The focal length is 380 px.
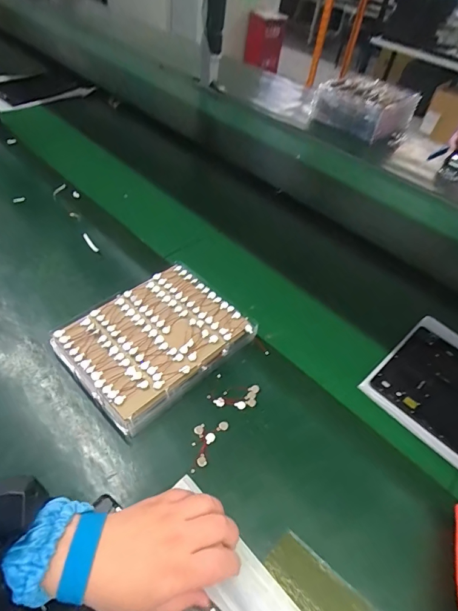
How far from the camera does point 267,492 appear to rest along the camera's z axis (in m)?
0.396

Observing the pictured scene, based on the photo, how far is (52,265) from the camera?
601 millimetres

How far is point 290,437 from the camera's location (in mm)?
439

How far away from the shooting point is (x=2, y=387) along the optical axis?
452 mm

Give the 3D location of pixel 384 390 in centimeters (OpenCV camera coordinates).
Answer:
(20.3, 11.1, 50.3)

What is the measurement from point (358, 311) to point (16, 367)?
0.671 metres

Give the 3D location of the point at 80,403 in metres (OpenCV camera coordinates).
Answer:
(-0.173, 0.115, 0.447)

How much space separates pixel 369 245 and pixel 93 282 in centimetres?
55.4

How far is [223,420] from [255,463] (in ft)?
0.193

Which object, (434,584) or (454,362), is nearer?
(434,584)

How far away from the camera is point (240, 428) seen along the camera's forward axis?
0.444 m

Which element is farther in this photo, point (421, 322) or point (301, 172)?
point (301, 172)

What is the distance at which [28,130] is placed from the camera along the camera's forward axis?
1072 millimetres

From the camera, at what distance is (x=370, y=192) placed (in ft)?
4.001

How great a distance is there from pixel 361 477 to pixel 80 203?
0.645 metres

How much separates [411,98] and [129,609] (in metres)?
1.324

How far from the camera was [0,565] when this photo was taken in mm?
267

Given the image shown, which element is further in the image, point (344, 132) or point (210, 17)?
point (344, 132)

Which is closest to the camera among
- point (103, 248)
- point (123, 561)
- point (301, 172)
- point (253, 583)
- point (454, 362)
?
point (123, 561)

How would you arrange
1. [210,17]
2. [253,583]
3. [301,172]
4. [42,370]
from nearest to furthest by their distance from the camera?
[253,583]
[42,370]
[210,17]
[301,172]

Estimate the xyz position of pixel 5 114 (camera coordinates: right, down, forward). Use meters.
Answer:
(-0.582, -0.497, 0.999)

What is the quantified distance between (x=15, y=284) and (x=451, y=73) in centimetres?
263.9

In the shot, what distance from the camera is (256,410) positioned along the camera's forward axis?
46.0 cm
